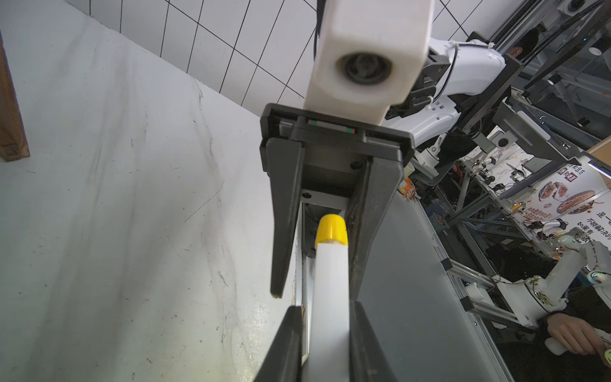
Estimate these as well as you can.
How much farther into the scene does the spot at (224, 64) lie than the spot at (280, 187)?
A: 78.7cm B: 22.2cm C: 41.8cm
C
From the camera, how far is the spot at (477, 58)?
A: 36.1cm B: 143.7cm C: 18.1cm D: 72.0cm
A
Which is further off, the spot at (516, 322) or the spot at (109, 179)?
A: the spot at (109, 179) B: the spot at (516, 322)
B
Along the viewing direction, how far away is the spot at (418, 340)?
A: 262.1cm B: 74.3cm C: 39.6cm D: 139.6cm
C
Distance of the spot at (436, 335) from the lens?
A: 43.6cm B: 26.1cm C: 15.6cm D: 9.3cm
A
